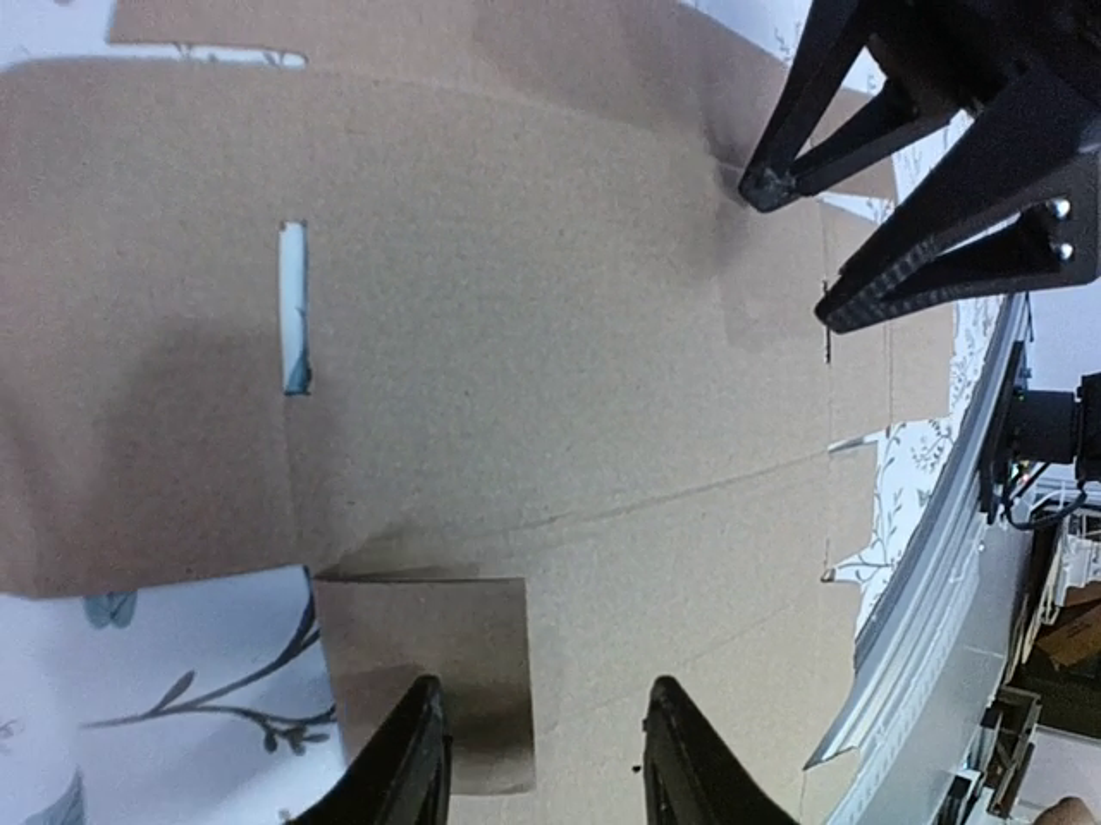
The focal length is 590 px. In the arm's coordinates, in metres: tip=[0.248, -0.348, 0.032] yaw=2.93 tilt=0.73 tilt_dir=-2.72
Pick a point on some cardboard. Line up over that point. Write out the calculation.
Cardboard: at (387, 631)
Where the gripper would land: (526, 691)
Gap right in the image ≈ -0.020 m
Gap up in the image ≈ 0.011 m
Image right, in the arm's axes = (cos(yaw), sin(yaw)) = (cos(2.93), sin(2.93)) = (-0.978, 0.210)
Image up, in the arm's axes = (-sin(yaw), cos(yaw)) = (-0.210, -0.978)
Move = gap right × image right + gap up × image up = -0.020 × (-0.978, 0.210) + 0.011 × (-0.210, -0.978) = (0.017, -0.015) m
Goal = tip + move = (0.248, -0.348) + (0.017, -0.015) = (0.265, -0.363) m
Distance to move = √(0.017² + (-0.015)²) = 0.023 m
Lined up already (within 0.02 m)? 0.023 ≥ 0.02, so no
